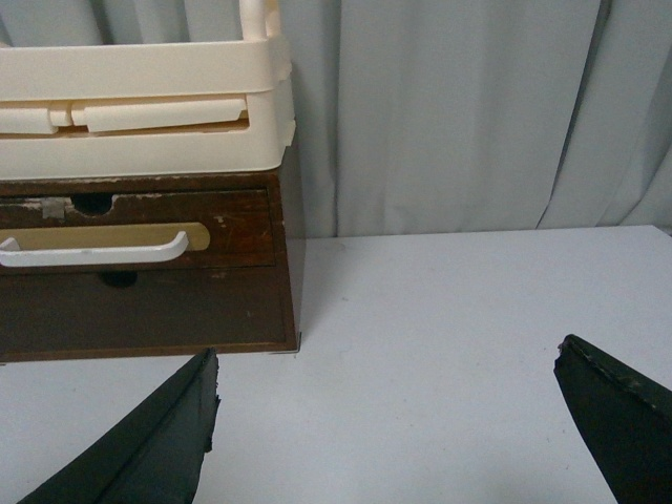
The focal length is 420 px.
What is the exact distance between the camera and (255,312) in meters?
0.451

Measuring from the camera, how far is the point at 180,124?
346 mm

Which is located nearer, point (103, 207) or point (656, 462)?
point (656, 462)

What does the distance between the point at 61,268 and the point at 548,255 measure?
2.172 ft

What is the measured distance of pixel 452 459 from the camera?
1.209 feet

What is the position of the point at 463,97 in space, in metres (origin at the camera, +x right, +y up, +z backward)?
(0.179, 0.226, -0.588)

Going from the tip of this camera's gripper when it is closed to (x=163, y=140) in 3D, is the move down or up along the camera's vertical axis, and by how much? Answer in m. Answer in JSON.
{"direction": "up", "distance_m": 0.122}

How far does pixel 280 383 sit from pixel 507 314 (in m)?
0.305

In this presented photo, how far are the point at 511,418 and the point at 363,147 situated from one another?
41.1 centimetres

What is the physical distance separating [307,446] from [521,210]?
53.0cm

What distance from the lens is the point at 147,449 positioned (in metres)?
0.069

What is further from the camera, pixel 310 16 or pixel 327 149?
pixel 327 149

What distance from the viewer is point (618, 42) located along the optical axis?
1.819 ft

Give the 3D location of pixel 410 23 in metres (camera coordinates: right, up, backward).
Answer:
(0.094, 0.300, -0.532)

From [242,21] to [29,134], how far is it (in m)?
0.204

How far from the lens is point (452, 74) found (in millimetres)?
569

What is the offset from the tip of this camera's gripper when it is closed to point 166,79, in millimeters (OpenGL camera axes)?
(-142, 163, -226)

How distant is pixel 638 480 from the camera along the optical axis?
0.077 meters

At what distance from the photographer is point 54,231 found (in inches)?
15.10

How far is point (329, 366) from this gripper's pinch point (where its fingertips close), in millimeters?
381

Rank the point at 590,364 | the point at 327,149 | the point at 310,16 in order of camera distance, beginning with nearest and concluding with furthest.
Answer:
the point at 590,364 → the point at 310,16 → the point at 327,149

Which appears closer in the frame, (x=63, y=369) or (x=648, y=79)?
(x=63, y=369)

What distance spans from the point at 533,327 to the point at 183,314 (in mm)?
419

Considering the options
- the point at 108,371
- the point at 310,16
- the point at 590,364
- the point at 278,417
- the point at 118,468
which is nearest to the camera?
the point at 118,468

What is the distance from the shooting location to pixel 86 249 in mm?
366

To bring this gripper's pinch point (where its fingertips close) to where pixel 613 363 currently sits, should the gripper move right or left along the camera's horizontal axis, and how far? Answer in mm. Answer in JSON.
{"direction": "right", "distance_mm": 49}

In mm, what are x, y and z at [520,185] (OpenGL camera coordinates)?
(297, 116, -674)
